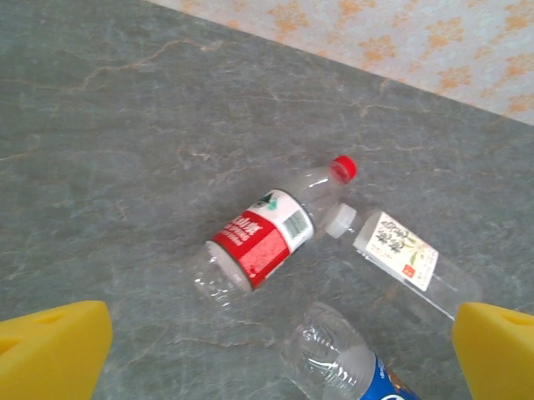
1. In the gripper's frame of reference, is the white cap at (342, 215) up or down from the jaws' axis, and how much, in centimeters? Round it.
12 down
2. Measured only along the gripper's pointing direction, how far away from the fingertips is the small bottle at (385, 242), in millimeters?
249
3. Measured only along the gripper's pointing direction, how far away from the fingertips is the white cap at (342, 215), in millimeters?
266
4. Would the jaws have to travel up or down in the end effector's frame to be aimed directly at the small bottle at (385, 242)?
down
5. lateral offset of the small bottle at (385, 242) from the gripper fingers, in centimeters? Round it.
11 to the right
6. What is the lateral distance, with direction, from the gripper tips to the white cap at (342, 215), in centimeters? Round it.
7 to the right
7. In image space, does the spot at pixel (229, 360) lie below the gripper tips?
yes
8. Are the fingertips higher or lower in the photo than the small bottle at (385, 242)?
lower
